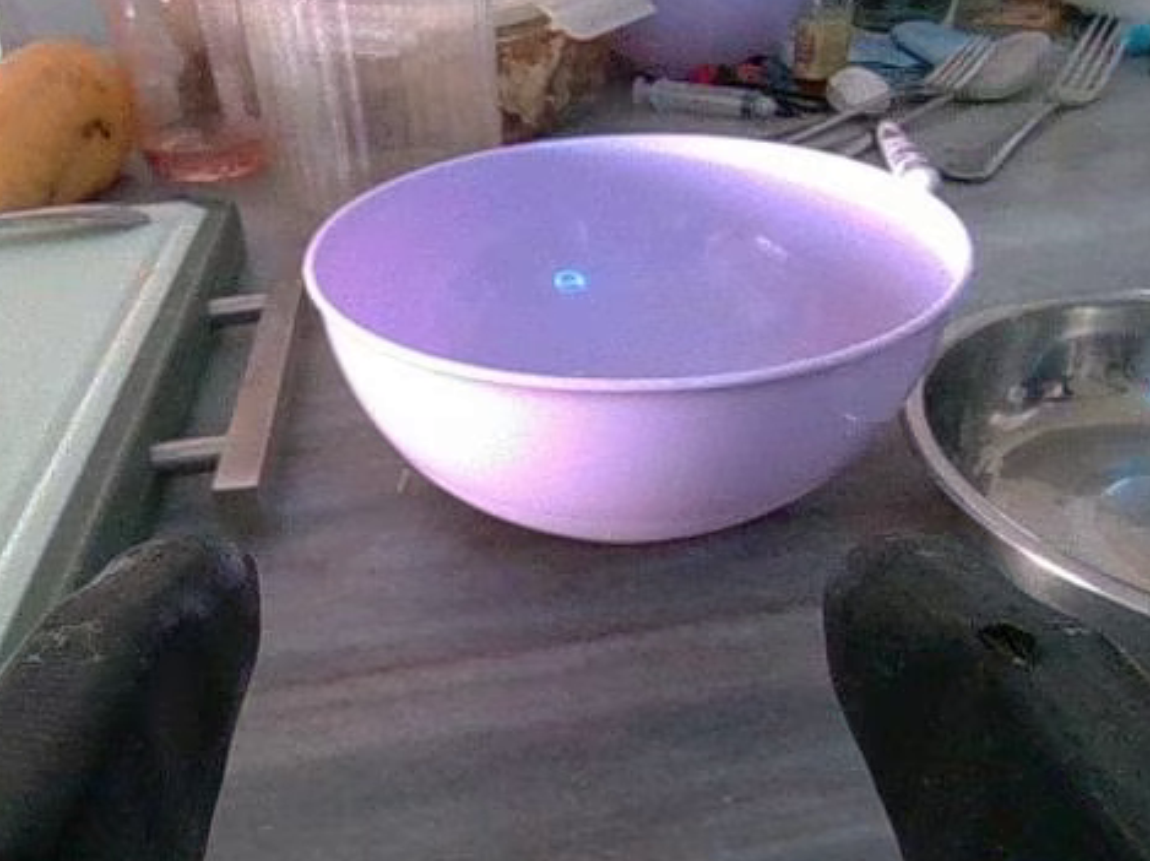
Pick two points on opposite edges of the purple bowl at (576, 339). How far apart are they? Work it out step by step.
Actual size ≈ 11.3 cm
Endpoints: (329, 339), (937, 339)
Size in pixels = 937 - 329 = 608 px
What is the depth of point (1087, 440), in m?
0.23
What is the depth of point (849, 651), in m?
0.10
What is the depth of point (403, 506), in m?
0.24
